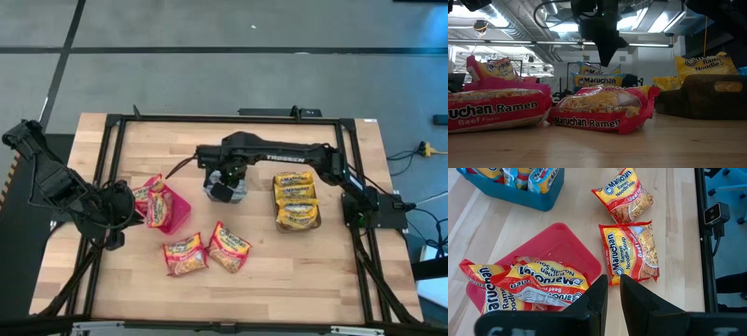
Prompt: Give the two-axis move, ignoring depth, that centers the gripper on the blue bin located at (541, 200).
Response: Needs 128 mm left and 53 mm up to point at the blue bin located at (541, 200).

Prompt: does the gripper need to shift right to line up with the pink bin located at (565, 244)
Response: no

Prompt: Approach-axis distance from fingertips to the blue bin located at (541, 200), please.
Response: Estimated 229 mm.

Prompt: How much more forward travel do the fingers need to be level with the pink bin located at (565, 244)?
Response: The pink bin located at (565, 244) is 224 mm ahead.

